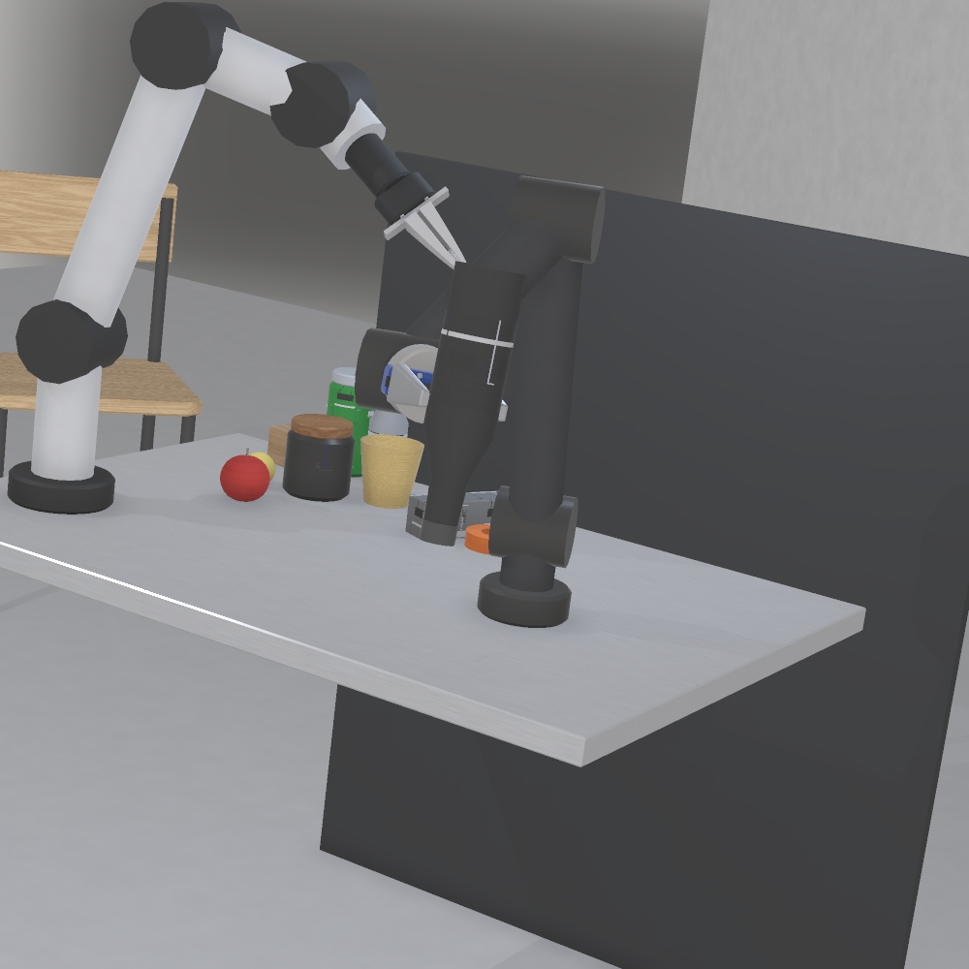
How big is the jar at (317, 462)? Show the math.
True span ≈ 10.9 cm
Opposite edges: (314, 500), (323, 415)
Span in pixels = √((323 − 314)² + (500 − 415)²) = 85 px
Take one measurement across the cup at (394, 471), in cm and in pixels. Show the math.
True span ≈ 6.7 cm
Opposite edges: (362, 469), (415, 473)
Span in pixels = √((415 − 362)² + (473 − 469)²) = 53 px
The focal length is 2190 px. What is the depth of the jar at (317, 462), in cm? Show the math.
Depth = focal length × true span ÷ span in pixels = 2190 × 10.9 ÷ 85 = 280.8 cm
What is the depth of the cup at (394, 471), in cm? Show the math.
Depth = focal length × true span ÷ span in pixels = 2190 × 6.7 ÷ 53 = 276.8 cm
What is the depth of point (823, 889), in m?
3.021
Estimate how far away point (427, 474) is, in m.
3.286
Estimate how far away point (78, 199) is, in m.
4.655
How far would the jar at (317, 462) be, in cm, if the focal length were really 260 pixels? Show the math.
Depth = focal length × true span ÷ span in pixels = 260 × 10.9 ÷ 85 = 33.3 cm
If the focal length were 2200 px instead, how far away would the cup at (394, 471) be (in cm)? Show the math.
Depth = focal length × true span ÷ span in pixels = 2200 × 6.7 ÷ 53 = 278.1 cm
